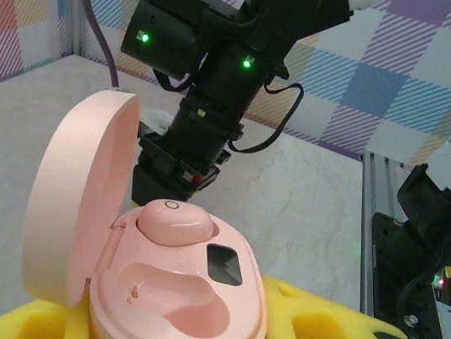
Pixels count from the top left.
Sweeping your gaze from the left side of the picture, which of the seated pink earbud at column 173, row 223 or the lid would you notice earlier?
the lid

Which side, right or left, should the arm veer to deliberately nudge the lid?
left

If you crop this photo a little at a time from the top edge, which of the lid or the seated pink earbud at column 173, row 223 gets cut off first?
the lid

